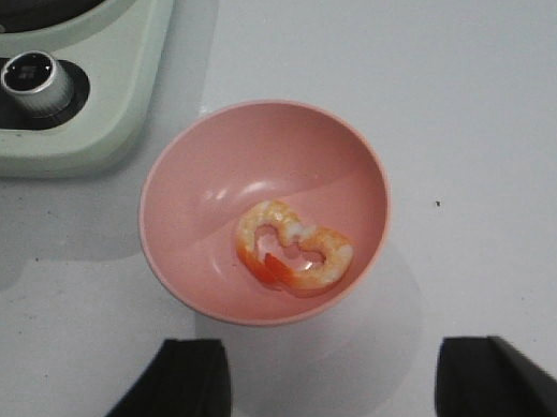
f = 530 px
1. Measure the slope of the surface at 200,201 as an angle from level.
58°
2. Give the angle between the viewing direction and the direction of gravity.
27°
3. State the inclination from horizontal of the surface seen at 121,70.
1°
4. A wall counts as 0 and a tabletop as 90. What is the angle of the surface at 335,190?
43°
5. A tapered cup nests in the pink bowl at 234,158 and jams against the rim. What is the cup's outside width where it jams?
12.6 centimetres
